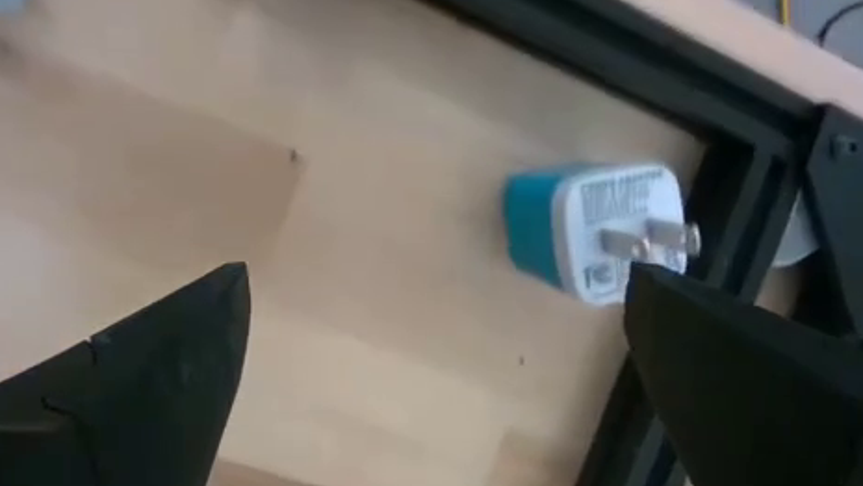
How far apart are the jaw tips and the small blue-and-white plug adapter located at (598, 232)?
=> 53 mm
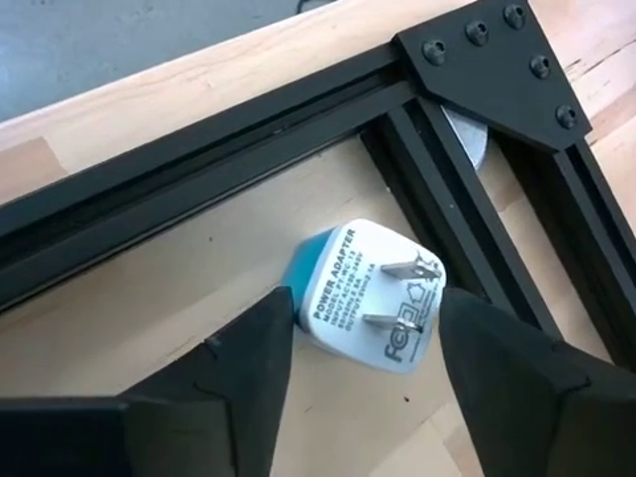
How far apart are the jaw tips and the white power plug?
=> 11 mm
